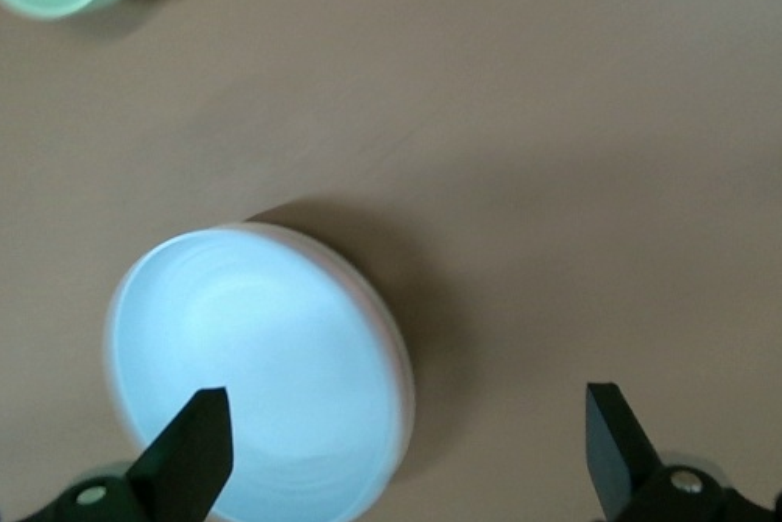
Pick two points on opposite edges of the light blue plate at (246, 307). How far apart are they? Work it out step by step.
Actual size ≈ 18.6 cm
Edge pixels: (144, 257), (383, 487)
Size in the image = √((383 - 144)² + (487 - 257)²) = 332 px
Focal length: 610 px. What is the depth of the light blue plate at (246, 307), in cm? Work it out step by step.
Depth = focal length · actual size / size in the image = 610 · 18.6 / 332 = 34.2 cm
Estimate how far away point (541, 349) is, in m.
0.335
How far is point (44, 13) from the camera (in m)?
0.340
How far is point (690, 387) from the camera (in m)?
0.313
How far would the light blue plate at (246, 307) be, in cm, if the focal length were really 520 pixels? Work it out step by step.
Depth = focal length · actual size / size in the image = 520 · 18.6 / 332 = 29.1 cm
